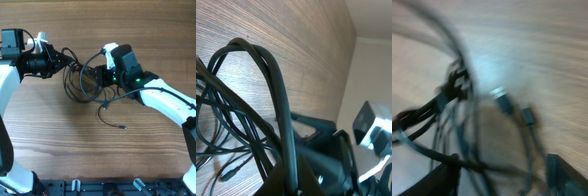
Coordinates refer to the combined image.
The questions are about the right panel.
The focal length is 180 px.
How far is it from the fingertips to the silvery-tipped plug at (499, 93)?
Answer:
approximately 4.8 in
